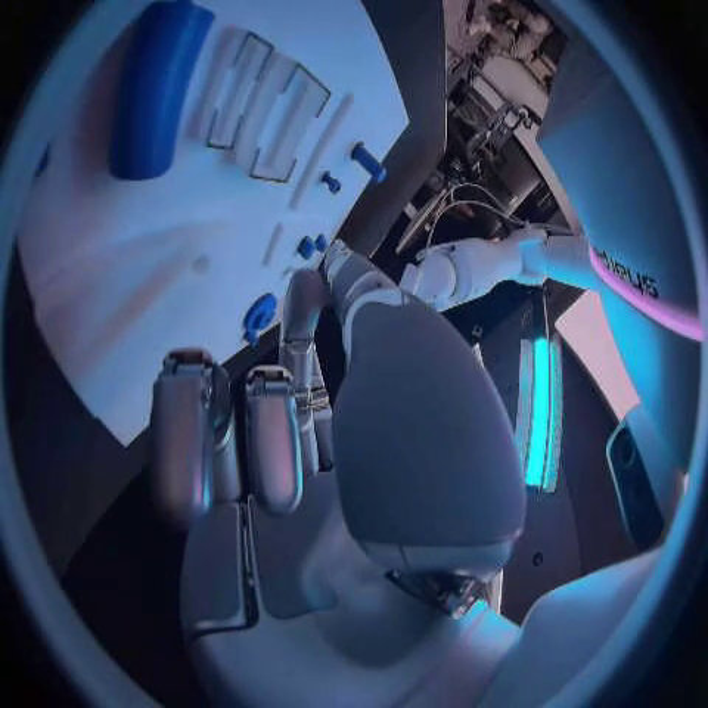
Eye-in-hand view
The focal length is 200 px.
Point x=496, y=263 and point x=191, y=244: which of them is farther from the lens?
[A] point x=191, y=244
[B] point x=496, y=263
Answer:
[B]
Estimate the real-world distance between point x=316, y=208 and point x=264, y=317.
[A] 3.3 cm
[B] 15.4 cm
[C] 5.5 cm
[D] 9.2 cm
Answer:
[B]
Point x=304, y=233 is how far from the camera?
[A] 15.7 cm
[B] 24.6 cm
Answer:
[B]
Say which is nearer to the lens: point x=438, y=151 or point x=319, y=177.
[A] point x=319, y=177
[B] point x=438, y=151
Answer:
[A]
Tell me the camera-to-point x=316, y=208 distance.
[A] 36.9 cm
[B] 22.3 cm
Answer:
[B]
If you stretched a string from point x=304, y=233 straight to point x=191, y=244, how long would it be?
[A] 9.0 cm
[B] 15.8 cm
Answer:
[B]
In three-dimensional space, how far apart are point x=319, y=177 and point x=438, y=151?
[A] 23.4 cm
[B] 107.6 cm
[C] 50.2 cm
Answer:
[C]
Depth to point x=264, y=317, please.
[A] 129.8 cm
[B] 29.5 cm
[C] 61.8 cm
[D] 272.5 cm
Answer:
[B]
